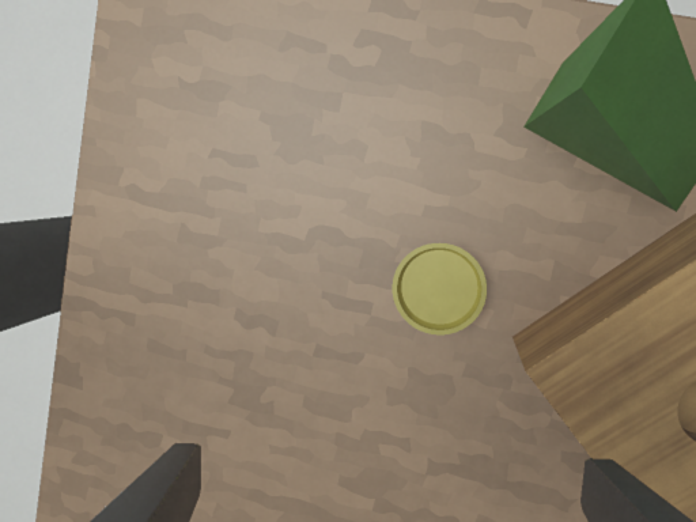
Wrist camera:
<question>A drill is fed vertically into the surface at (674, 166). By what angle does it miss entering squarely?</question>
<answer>About 58 deg.</answer>
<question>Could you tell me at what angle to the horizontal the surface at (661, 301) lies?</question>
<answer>About 0 deg.</answer>
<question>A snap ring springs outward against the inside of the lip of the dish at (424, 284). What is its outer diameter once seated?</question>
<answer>About 5.3 cm.</answer>
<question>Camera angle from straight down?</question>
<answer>About 13 deg.</answer>
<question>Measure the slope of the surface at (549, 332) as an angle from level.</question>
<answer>About 90 deg.</answer>
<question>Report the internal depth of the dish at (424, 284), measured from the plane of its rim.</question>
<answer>About 0.7 cm.</answer>
